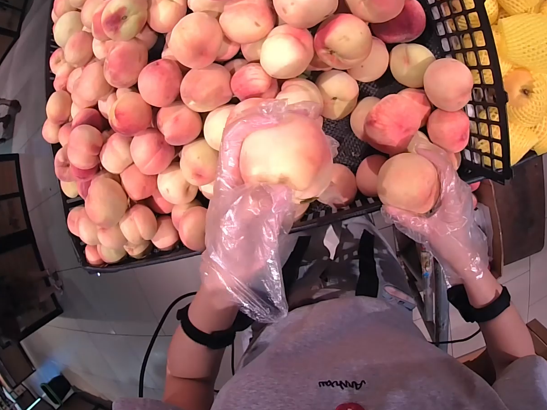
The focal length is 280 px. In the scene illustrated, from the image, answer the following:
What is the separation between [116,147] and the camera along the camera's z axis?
1.295ft

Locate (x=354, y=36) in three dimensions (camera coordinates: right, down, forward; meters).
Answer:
(0.083, -0.186, 0.257)

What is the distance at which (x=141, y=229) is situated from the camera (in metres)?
0.436

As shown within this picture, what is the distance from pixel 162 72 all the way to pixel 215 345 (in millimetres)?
336

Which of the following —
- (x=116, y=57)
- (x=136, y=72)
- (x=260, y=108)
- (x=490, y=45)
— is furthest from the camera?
(x=136, y=72)

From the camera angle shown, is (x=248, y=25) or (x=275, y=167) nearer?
(x=275, y=167)

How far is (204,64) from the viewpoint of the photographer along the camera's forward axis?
30.9 cm

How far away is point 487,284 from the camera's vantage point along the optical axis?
0.256 metres

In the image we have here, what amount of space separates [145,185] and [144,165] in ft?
0.141

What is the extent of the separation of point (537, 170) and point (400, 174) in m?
1.299

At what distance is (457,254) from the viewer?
25.9 cm

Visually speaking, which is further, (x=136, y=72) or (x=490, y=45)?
(x=136, y=72)

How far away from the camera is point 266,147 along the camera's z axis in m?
0.184

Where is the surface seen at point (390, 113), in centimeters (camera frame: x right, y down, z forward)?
(13.6, -10.8, 29.5)

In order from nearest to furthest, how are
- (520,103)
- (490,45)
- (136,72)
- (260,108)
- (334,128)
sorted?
(260,108), (490,45), (520,103), (136,72), (334,128)

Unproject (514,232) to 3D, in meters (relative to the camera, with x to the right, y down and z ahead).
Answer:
(1.127, 0.166, 0.955)

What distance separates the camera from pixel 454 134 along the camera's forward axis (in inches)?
11.82

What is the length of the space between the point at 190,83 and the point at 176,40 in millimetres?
63

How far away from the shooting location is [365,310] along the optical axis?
1.039ft

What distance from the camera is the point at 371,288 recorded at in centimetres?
39.1

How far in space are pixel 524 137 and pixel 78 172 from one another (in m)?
0.710

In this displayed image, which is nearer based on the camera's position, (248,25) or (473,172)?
(248,25)

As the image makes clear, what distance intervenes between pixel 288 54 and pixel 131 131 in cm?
23.8
